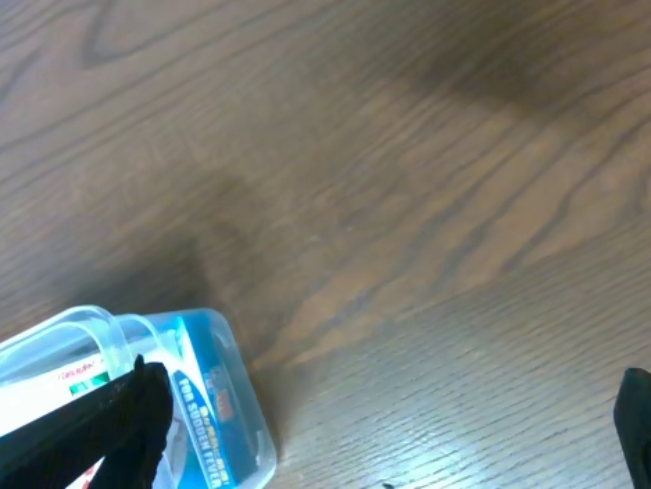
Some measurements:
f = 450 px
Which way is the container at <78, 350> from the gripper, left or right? For the container at <78, 350>, it's left.
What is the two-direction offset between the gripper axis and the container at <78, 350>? Move the gripper 15.6 centimetres to the left and 7.2 centimetres down.
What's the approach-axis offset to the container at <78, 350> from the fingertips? Approx. 10.4 centimetres.
